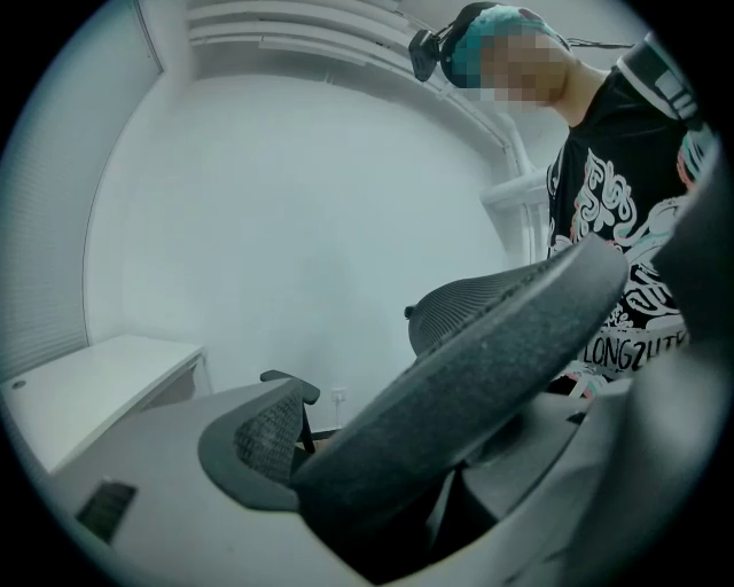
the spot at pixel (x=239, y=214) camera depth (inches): 27.3
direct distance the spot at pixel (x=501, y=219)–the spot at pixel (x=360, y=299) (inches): 68.0
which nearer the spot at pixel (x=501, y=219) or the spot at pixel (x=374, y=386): spot at pixel (x=374, y=386)
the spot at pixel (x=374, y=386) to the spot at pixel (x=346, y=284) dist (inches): 26.6
